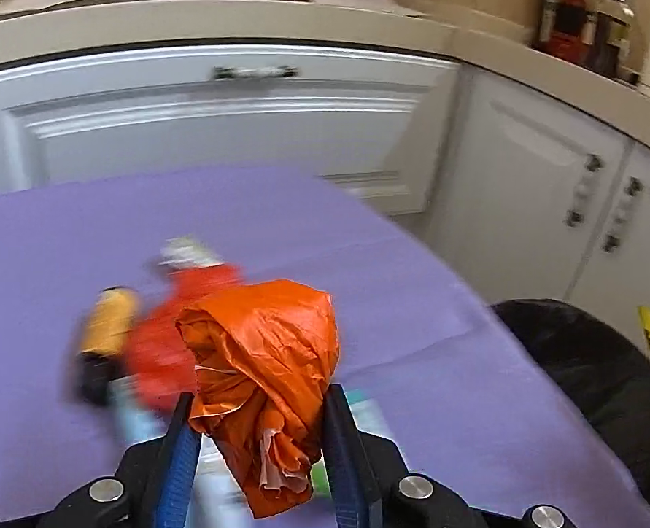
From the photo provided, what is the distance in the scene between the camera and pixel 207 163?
0.62 m

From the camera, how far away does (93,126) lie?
51.1 cm

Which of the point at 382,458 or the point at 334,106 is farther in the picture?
the point at 334,106

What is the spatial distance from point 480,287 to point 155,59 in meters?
0.69

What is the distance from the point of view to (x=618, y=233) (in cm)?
54.5

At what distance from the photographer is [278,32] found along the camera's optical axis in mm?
589

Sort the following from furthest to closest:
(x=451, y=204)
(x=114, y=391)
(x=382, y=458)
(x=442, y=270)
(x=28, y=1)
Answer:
(x=451, y=204) → (x=28, y=1) → (x=442, y=270) → (x=114, y=391) → (x=382, y=458)

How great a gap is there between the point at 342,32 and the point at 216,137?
0.26 meters

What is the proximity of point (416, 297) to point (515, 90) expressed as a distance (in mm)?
550

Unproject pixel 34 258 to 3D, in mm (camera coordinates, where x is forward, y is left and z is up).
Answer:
(279, 211, 7)

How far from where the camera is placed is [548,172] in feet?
2.13

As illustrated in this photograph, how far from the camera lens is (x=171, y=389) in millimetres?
180

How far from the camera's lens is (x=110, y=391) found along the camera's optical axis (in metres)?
0.19

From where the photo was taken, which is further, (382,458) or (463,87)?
(463,87)

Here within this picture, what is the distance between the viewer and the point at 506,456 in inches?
8.01

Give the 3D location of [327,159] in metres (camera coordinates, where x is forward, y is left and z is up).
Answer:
(0.721, -0.006, 0.171)

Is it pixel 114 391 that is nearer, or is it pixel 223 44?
pixel 114 391

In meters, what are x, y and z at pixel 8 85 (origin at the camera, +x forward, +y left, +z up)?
(0.419, 0.379, 0.232)

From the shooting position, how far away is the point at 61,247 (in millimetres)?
293

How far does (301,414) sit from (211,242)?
240mm

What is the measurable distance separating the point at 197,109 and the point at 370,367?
46.9cm

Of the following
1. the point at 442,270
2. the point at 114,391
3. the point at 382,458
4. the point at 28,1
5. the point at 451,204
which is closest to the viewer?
the point at 382,458

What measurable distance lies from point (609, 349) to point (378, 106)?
504mm
